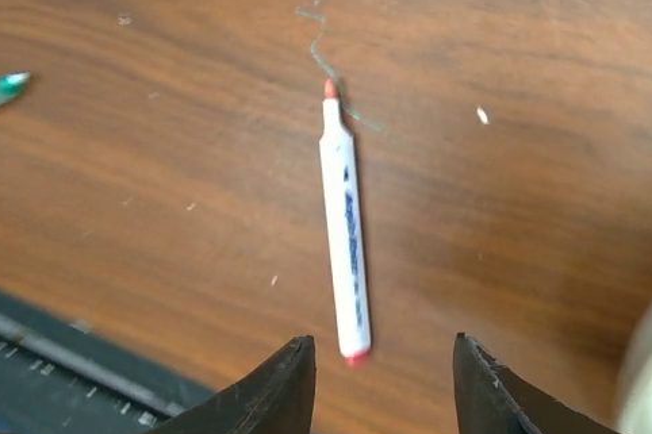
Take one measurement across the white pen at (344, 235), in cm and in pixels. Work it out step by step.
Physical size ≈ 11.2 cm
Edge pixels: (330, 80), (356, 364)
Size in pixels = √((356 - 330)² + (364 - 80)²) = 285 px
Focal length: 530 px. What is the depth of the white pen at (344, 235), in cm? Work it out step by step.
Distance from the camera = focal length × physical size / size in pixels = 530 × 11.2 / 285 = 20.8 cm
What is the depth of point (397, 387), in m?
0.232
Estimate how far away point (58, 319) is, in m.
0.286
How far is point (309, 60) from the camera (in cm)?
19.7
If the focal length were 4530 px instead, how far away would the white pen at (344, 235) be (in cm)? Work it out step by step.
Distance from the camera = focal length × physical size / size in pixels = 4530 × 11.2 / 285 = 178.0 cm
